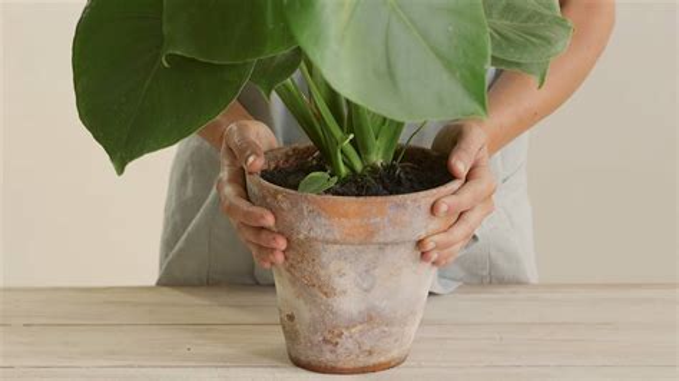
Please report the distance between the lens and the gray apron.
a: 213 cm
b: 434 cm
a
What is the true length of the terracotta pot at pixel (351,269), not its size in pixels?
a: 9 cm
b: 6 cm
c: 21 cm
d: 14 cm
c
